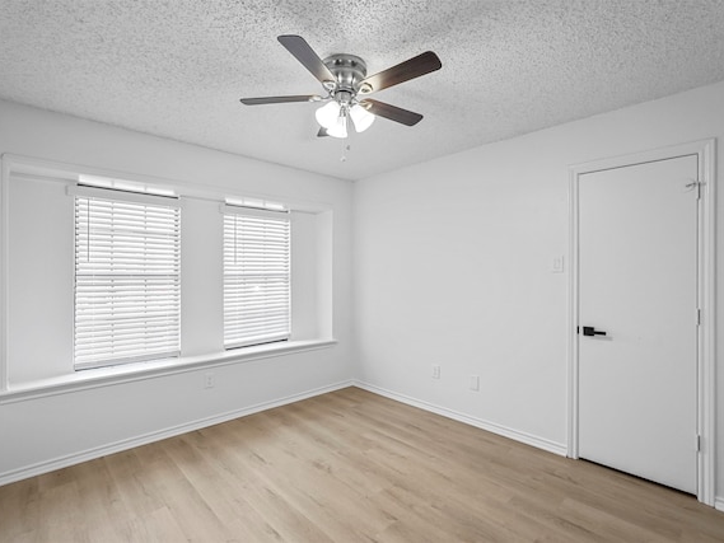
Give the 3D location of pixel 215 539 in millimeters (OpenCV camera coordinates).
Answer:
(-796, 1453, 1928)

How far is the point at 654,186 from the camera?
2.55m

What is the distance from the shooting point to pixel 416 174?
4.00m

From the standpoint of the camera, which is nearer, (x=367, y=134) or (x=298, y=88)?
(x=298, y=88)

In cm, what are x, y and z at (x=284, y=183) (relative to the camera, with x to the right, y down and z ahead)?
(-87, -98, 398)

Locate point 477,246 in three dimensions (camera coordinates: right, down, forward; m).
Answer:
(1.10, -0.24, 3.49)

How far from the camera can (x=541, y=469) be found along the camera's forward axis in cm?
269

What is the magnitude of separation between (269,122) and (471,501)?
9.97 feet

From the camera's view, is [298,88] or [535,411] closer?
[298,88]

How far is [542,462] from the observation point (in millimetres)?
2803

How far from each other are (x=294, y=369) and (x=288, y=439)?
102 centimetres

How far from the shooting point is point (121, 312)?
310 cm

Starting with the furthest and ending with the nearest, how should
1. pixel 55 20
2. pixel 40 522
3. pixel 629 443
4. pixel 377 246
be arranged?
pixel 377 246 → pixel 629 443 → pixel 40 522 → pixel 55 20

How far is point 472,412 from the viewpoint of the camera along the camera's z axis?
3497mm

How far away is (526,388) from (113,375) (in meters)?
3.41

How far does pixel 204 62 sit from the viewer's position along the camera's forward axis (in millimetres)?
2023

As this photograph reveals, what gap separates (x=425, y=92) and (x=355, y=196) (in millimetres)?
2366

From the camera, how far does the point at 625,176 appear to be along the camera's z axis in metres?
2.67

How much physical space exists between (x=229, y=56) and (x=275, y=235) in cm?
242

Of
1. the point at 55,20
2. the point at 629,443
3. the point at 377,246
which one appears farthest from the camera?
the point at 377,246

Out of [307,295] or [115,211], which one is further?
[307,295]

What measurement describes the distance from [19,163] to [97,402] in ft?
6.04

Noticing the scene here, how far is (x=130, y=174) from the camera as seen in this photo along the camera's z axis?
294 centimetres
